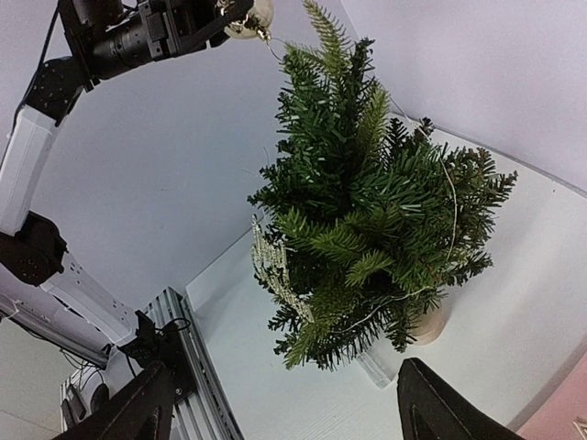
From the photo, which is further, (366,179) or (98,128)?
(98,128)

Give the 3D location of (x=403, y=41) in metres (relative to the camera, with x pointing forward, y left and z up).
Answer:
(0.560, -0.243, 0.376)

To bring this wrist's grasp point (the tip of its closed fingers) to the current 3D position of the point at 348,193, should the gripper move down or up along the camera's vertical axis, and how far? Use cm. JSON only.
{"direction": "up", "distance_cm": 7.2}

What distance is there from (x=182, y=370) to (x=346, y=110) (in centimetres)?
58.7

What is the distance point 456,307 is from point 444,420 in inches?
16.46

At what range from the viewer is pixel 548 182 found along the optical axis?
427mm

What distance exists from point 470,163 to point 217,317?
1.935 ft

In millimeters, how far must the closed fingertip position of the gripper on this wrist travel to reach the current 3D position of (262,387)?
463

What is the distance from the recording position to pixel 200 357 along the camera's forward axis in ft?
1.958

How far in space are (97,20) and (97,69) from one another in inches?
2.26

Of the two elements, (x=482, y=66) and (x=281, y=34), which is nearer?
(x=482, y=66)

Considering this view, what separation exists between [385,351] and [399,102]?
1.985 ft

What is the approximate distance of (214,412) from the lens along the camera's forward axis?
0.492 m

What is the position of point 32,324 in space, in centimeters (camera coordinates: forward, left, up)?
(57.1, 62.6, -25.7)

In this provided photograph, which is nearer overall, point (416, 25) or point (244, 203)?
point (416, 25)

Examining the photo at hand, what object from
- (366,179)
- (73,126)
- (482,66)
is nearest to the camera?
(366,179)

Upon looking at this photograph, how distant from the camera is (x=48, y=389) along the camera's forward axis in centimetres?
107.3

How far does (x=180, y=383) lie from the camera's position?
1.798 ft

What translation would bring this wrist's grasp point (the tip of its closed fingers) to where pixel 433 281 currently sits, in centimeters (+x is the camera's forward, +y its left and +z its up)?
(7.0, -8.3, 1.7)

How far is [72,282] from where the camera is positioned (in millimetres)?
405

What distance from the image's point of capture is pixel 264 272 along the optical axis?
0.246 meters

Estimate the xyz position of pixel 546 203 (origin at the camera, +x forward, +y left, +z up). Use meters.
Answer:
(0.413, -0.442, 0.030)

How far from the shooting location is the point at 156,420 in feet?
0.260

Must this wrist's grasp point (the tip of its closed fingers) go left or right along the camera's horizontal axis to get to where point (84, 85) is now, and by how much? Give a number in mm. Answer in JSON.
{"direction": "left", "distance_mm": 222}

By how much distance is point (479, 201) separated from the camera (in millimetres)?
196

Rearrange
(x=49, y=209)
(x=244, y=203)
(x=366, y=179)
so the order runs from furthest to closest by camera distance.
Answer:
(x=244, y=203) > (x=49, y=209) > (x=366, y=179)

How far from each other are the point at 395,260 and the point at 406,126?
2.079 ft
